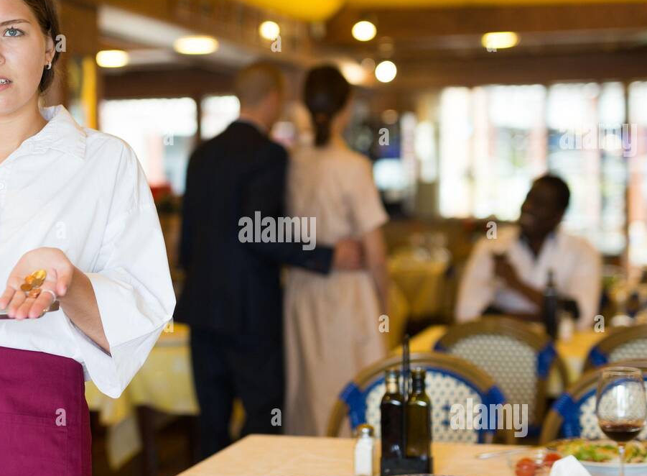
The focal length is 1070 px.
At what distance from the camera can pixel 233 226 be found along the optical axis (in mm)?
4108

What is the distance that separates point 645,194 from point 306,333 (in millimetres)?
9180

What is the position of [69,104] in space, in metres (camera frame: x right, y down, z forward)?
(-1.51, -0.79, 6.31)

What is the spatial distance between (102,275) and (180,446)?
4.44 m

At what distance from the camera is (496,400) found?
282 centimetres

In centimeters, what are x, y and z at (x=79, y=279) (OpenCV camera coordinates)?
(-35, 6, 152)

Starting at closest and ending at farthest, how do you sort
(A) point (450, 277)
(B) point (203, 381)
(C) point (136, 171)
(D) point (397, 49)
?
(C) point (136, 171) < (B) point (203, 381) < (A) point (450, 277) < (D) point (397, 49)

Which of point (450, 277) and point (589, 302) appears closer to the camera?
point (589, 302)

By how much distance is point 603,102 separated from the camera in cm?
1282

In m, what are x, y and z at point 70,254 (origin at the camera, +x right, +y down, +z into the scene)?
(-0.39, 0.03, 1.65)

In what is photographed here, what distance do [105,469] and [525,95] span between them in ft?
29.4

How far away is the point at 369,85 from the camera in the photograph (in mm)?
12749

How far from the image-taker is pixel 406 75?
13062 mm

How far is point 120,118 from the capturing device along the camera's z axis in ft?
45.2

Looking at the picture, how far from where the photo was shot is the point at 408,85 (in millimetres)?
13044

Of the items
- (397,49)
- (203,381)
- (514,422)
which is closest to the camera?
(514,422)

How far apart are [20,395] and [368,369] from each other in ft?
4.74

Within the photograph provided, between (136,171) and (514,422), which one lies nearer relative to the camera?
(136,171)

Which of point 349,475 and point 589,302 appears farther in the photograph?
point 589,302

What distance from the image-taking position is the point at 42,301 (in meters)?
1.41

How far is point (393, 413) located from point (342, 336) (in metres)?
2.19

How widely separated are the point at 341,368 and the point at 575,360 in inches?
39.7

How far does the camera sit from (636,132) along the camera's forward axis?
1271 cm
